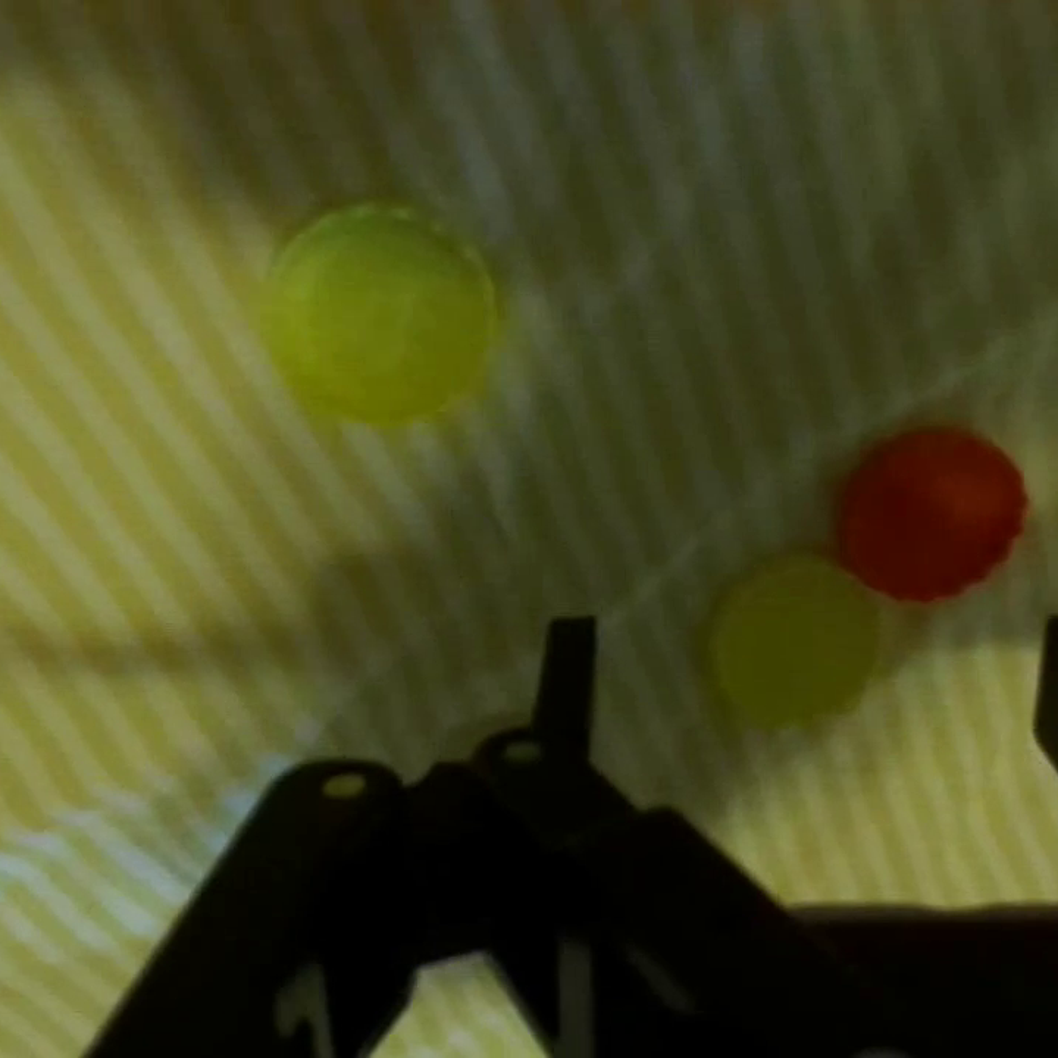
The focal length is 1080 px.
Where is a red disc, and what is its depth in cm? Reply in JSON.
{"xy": [935, 504], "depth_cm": 17.8}
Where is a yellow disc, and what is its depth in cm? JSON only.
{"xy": [379, 313], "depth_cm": 15.3}
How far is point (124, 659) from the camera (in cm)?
17.0
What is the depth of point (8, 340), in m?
0.147
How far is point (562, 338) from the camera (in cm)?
16.1
